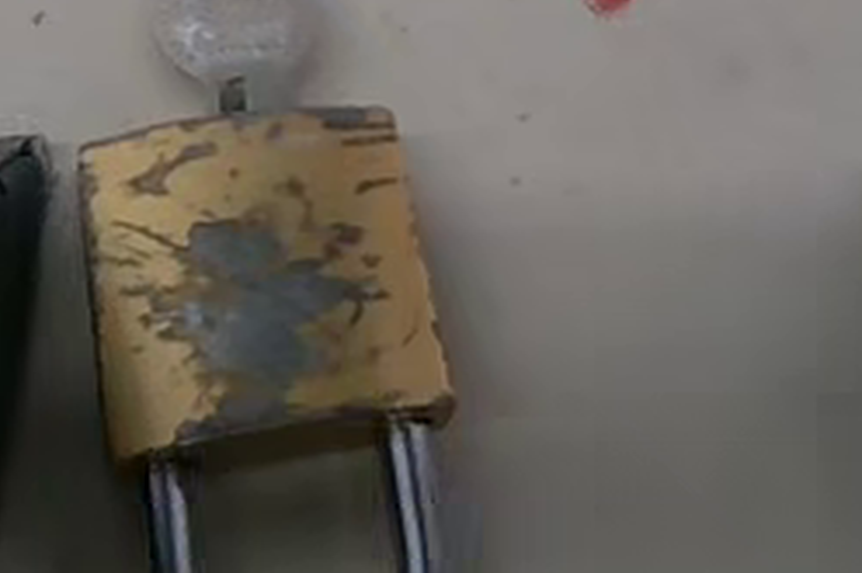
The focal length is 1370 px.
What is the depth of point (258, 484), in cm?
9.7
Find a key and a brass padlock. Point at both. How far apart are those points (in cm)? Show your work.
Key: pixel (224, 19), depth ~ 10.8 cm
Brass padlock: pixel (265, 321), depth ~ 9.0 cm
Gap in the image plane ~ 2.2 cm
Depth gap = 10.8 - 9.0 = 1.8 cm
Distance = sqrt(gap in the image plane**2 + depth gap**2) = sqrt(2.2**2 + 1.8**2) = 2.8 cm
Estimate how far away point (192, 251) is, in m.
0.092
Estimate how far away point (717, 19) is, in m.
0.114
